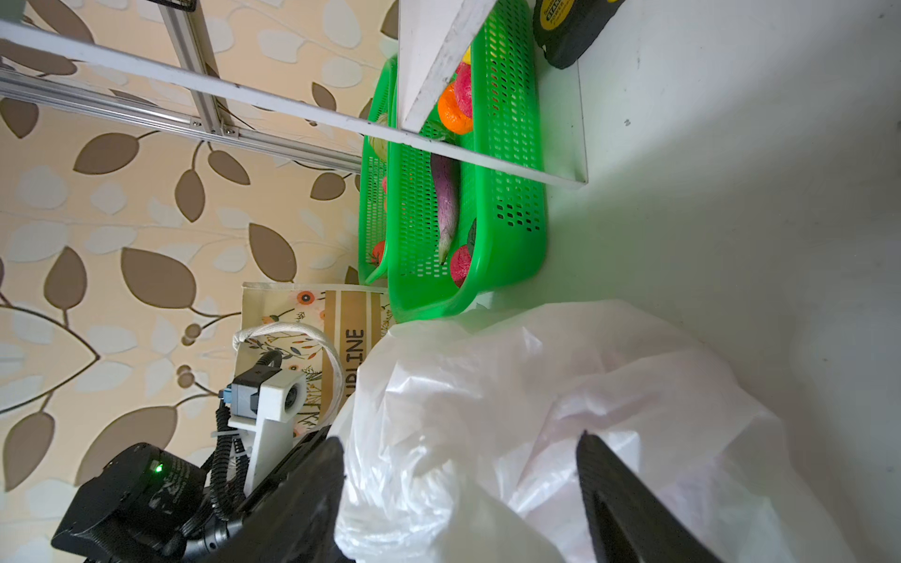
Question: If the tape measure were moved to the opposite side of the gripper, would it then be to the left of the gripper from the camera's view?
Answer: yes

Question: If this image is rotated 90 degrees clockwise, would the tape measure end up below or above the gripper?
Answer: below

